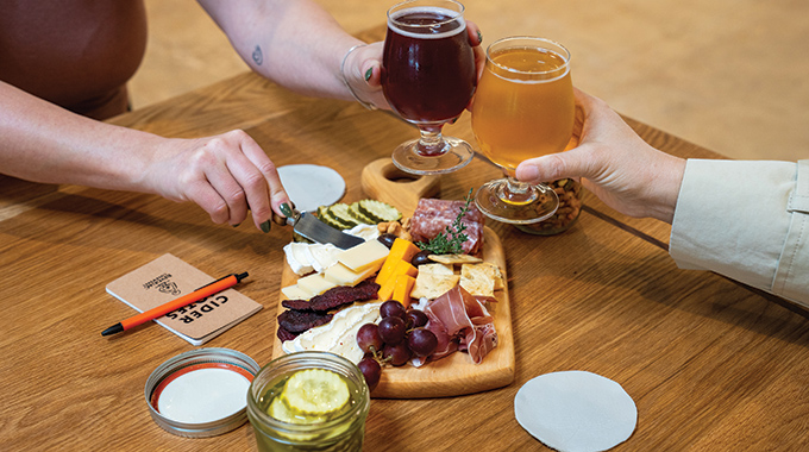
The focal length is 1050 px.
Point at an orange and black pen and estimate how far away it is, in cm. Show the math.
Position in the image: (176, 303)
Endpoints: (101, 334), (246, 274)
Span in the image = sqrt((246 - 101)**2 + (334 - 274)**2) = 157 px
Actual span ~ 13.5 cm
Distance from the camera = focal length * actual span / span in the image = 1050 * 13.5 / 157 = 90.3 cm
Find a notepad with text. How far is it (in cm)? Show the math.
Position in the image: (176, 286)
Endpoints: (119, 277), (243, 319)
Span in the image = sqrt((243 - 119)**2 + (319 - 277)**2) = 131 px
Actual span ~ 11.2 cm
Distance from the camera = focal length * actual span / span in the image = 1050 * 11.2 / 131 = 89.8 cm
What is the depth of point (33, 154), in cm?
97.8
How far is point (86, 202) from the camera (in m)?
1.04
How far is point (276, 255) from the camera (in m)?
0.97
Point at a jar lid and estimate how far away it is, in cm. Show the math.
Position in the image: (201, 391)
Endpoints: (149, 409), (258, 370)
Span in the image = sqrt((258 - 149)**2 + (409 - 370)**2) = 116 px
Actual span ~ 9.0 cm
Distance from the camera = focal length * actual span / span in the image = 1050 * 9.0 / 116 = 81.5 cm
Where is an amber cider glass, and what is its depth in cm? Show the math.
Position in the image: (522, 123)
Endpoints: (513, 223), (530, 37)
Span in the image = sqrt((530 - 513)**2 + (223 - 37)**2) = 187 px
Actual span ~ 14.9 cm
Distance from the camera = focal length * actual span / span in the image = 1050 * 14.9 / 187 = 83.7 cm
